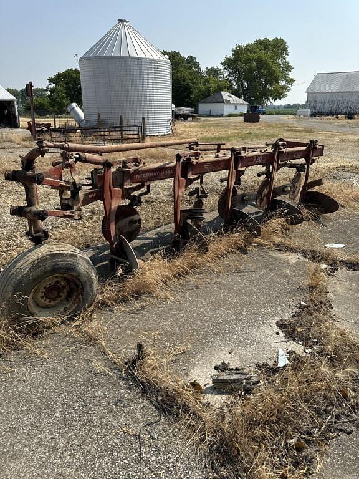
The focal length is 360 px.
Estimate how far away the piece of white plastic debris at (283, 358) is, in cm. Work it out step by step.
Edge pixels: (281, 348), (280, 367)
Real span ≈ 15.5 cm
Span in pixels = √((281 − 280)² + (367 − 348)²) = 19 px
Distance from the camera = focal length × real span ÷ span in pixels = 360 × 15.5 ÷ 19 = 293.7 cm
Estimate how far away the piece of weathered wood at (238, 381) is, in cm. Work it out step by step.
Edge pixels: (211, 381), (260, 382)
Real span ≈ 34.7 cm
Span in pixels = √((260 − 211)² + (382 − 381)²) = 49 px
Distance from the camera = focal length × real span ÷ span in pixels = 360 × 34.7 ÷ 49 = 254.9 cm
